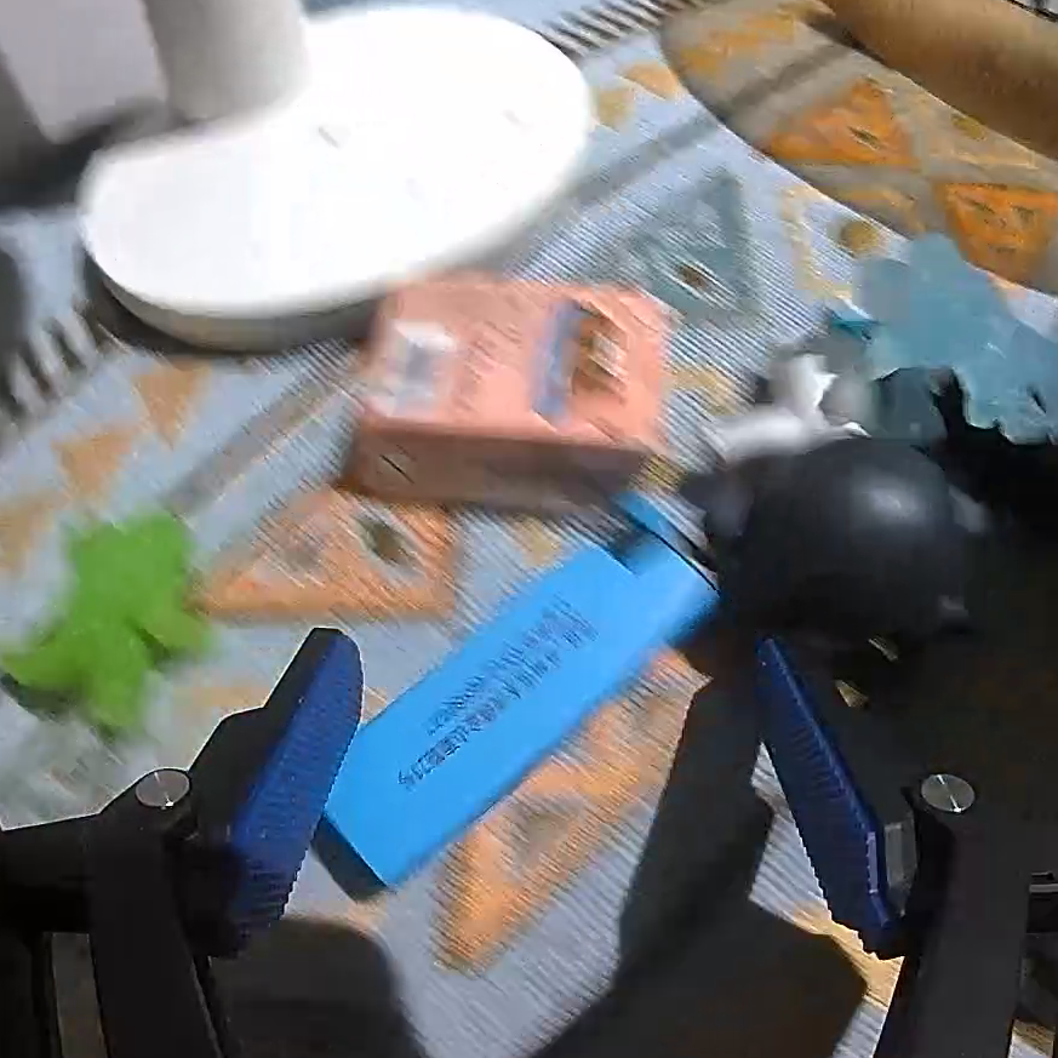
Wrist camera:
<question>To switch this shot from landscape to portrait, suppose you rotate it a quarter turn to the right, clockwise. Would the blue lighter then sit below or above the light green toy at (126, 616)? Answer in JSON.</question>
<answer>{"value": "below"}</answer>
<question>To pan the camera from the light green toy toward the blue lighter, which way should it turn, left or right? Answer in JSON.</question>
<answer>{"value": "right"}</answer>
